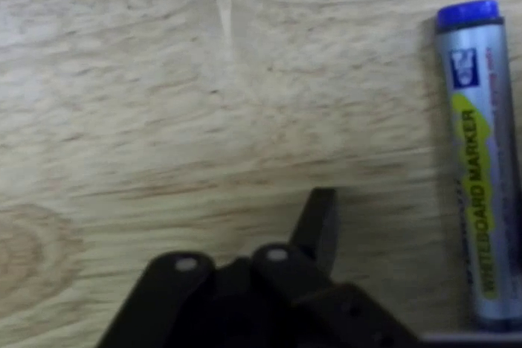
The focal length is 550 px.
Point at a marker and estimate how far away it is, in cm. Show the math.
Position in the image: (471, 24)
Opposite edges: (456, 170), (516, 163)
Apparent size = √((516 − 456)² + (170 − 163)²) = 60 px
True size ≈ 1.6 cm
Depth = focal length × true size ÷ apparent size = 550 × 1.6 ÷ 60 = 14.7 cm
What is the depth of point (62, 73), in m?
0.155
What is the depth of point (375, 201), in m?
0.166
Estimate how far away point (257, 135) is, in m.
0.161
